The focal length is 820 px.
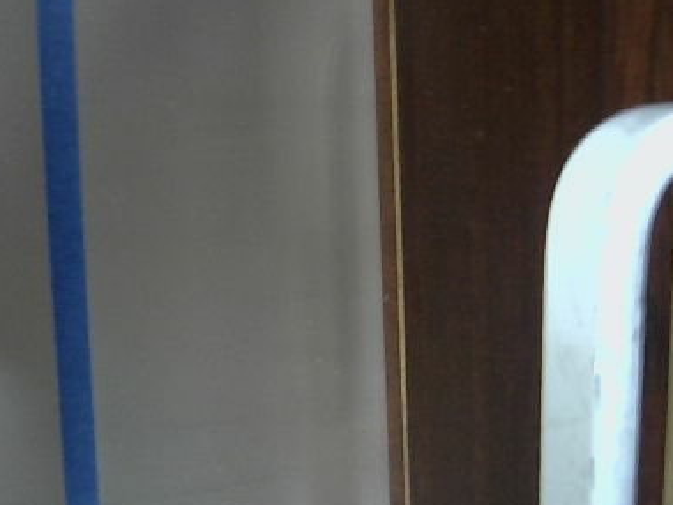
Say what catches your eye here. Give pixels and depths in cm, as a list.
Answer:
- handle (596, 399): 12.4 cm

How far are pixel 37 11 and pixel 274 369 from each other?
5.12 inches

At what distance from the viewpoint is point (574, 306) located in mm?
127

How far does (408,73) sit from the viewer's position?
249 mm

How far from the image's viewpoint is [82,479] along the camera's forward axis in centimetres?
24.3

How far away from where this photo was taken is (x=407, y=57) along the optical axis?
250 millimetres

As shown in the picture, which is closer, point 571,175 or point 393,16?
point 571,175

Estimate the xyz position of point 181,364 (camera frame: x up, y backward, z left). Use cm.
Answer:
(-3.5, -25.3, 4.9)

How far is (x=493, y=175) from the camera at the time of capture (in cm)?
22.0

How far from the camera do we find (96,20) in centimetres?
23.2

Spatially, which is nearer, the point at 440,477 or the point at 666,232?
the point at 666,232

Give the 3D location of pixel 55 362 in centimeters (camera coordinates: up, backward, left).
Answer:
(-3.3, -23.7, 8.4)

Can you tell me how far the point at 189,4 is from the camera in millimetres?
243

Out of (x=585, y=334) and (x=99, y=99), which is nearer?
(x=585, y=334)

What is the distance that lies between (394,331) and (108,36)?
0.422 feet

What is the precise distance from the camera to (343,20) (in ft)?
0.866

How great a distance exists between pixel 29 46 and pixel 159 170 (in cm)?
5.0
